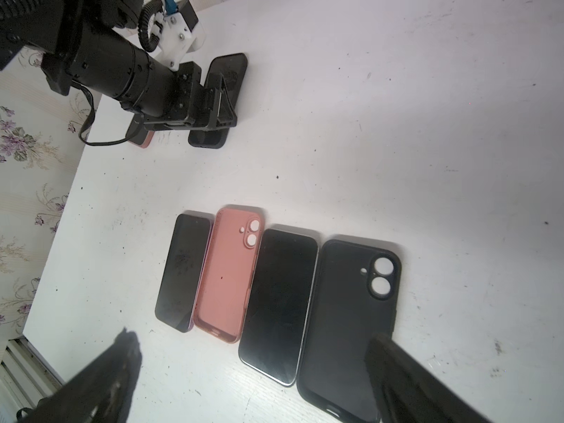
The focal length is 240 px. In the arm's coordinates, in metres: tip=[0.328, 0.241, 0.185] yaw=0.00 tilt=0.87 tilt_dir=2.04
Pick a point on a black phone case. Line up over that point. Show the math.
Black phone case: pixel (349, 314)
Where the gripper would land: (331, 307)
Gap right in the picture ≈ 0.017 m
Gap up in the picture ≈ -0.006 m
Picture right, in the arm's axes = (cos(yaw), sin(yaw)) = (cos(0.00), sin(0.00)) = (1.000, 0.000)
Picture up, in the arm's axes = (-sin(yaw), cos(yaw)) = (0.000, 1.000)
Move = gap right × picture right + gap up × picture up = 0.017 × (1.000, 0.000) + (-0.006) × (0.000, 1.000) = (0.017, -0.006) m
Goal = tip + move = (0.328, 0.241) + (0.017, -0.006) = (0.345, 0.235) m
Distance to move = √(0.017² + (-0.006)²) = 0.018 m
Lined up already (within 0.02 m)? 0.018 < 0.02, so yes
